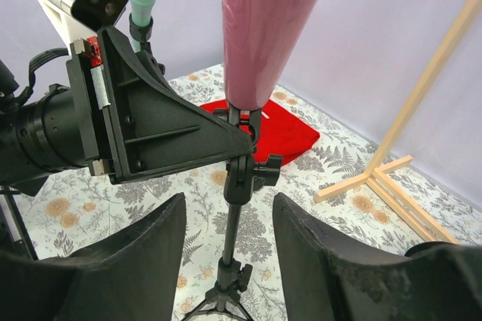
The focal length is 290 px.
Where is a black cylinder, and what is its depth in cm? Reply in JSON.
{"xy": [37, 150], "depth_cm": 20.3}
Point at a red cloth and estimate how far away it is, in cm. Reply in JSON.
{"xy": [287, 136], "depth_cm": 65.8}
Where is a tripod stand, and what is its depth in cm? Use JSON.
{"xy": [252, 175], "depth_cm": 19.7}
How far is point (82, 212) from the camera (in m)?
0.51
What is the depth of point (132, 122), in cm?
18.8
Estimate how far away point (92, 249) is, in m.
0.08
